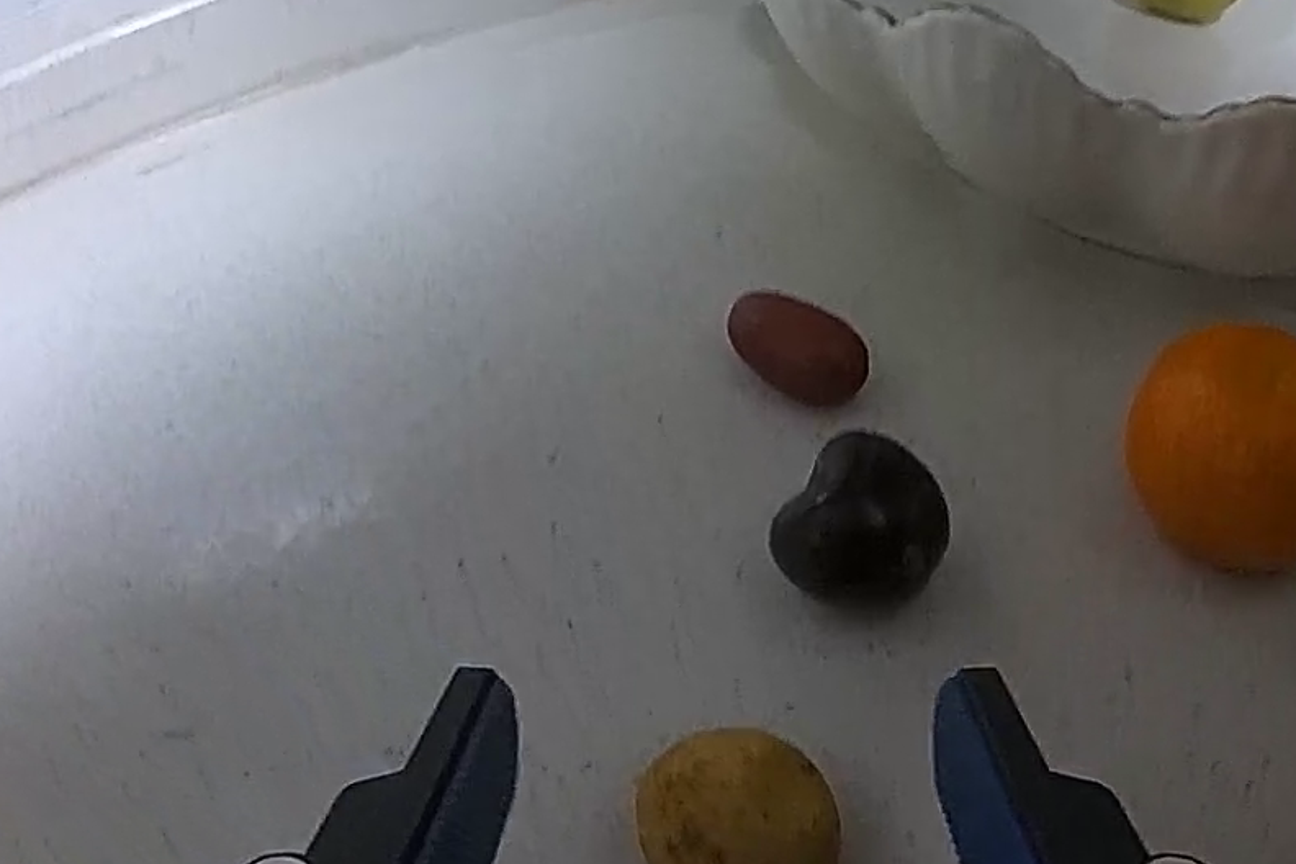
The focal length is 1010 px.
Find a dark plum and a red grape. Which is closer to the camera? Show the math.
Dark plum: pixel (859, 537), depth: about 15.2 cm
Red grape: pixel (797, 349), depth: about 19.4 cm
Depths: 15.2 < 19.4
Answer: dark plum
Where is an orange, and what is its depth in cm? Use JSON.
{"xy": [1247, 444], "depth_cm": 14.7}
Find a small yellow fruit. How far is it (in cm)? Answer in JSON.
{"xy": [737, 820], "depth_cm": 11.8}
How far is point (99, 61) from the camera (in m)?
0.288
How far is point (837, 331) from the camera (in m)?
0.196
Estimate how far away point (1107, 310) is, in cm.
21.8
